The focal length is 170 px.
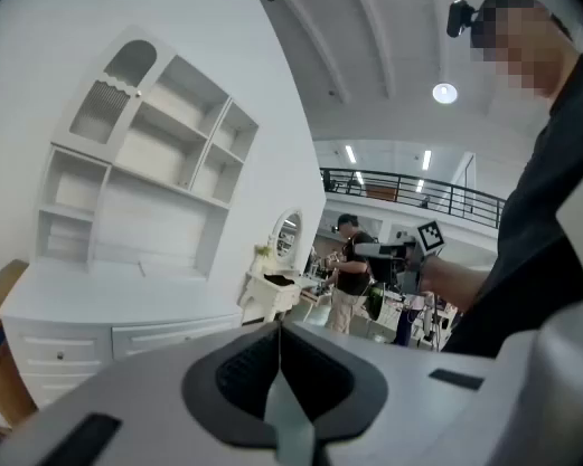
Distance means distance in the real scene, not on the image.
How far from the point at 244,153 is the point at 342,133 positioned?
16.026ft

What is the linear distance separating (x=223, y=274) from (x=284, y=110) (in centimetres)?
174.6

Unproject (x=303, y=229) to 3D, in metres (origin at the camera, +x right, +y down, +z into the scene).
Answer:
(0.175, -0.048, 2.386)

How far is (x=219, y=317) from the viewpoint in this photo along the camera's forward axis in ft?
2.279

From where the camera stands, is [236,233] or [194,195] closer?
[194,195]

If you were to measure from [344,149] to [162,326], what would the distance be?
6.034 metres

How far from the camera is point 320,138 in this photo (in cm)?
511.1

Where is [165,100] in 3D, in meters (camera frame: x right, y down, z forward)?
(-0.724, -0.807, 0.696)

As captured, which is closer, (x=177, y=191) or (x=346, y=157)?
(x=177, y=191)

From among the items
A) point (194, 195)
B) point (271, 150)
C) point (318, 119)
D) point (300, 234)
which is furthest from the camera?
point (318, 119)

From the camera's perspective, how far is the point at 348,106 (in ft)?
14.407

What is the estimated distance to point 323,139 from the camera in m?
5.068

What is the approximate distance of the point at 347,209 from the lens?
177.25 inches

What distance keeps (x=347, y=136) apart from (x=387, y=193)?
7.074ft

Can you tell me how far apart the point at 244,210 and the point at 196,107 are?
876 mm

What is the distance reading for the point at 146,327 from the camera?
41.0 centimetres

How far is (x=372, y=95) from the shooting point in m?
3.957

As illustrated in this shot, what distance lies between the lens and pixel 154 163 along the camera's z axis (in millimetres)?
769

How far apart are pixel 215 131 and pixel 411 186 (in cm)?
488.5

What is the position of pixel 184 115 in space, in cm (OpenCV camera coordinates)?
(-65.5, -75.3, 82.3)

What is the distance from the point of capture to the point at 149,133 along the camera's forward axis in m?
0.692

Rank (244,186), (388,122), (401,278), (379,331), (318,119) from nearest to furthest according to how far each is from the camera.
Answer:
1. (401,278)
2. (244,186)
3. (379,331)
4. (388,122)
5. (318,119)
